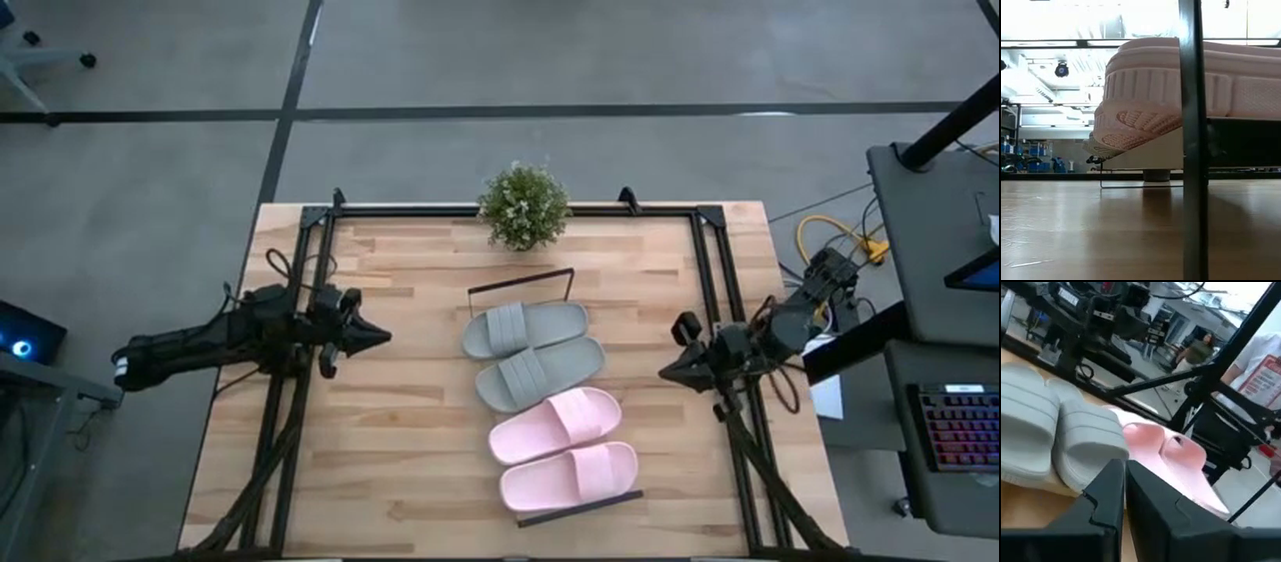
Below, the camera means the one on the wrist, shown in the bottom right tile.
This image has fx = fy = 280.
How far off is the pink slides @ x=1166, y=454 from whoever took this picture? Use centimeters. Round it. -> 45 centimetres.
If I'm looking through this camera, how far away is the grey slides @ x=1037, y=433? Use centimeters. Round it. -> 25 centimetres.
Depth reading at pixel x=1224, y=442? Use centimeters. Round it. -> 93 centimetres.
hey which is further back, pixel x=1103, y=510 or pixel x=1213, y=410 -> Pixel x=1213, y=410.
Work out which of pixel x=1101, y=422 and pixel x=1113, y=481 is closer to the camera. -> Pixel x=1113, y=481.
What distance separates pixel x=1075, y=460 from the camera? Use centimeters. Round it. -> 29 centimetres.
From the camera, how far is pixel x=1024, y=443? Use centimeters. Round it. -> 25 centimetres.
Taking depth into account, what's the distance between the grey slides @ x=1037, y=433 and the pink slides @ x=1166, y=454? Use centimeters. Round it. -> 24 centimetres.
